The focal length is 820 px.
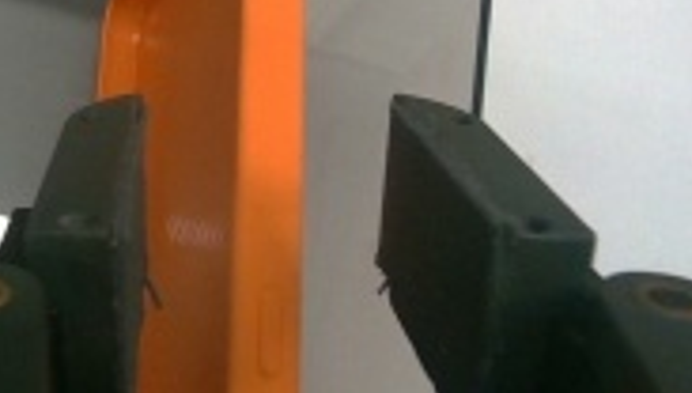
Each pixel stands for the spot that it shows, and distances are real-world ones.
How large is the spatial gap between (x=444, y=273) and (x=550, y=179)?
0.17 metres

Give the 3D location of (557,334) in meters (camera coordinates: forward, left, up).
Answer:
(0.080, -0.018, -0.012)

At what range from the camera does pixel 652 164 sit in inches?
10.44

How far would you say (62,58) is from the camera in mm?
191

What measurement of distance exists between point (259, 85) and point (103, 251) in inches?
2.30

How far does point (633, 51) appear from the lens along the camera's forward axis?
0.27 metres

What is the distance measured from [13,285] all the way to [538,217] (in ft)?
0.15

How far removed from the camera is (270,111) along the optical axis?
0.390 ft

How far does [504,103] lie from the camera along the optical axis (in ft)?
0.81

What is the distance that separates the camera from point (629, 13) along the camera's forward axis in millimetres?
277

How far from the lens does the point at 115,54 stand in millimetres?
189

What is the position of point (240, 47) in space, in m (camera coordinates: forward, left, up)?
(0.123, 0.016, 0.023)

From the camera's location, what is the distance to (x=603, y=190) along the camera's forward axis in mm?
255

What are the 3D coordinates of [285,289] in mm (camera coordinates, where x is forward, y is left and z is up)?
(115, 9, -13)

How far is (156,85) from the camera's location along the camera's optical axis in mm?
174
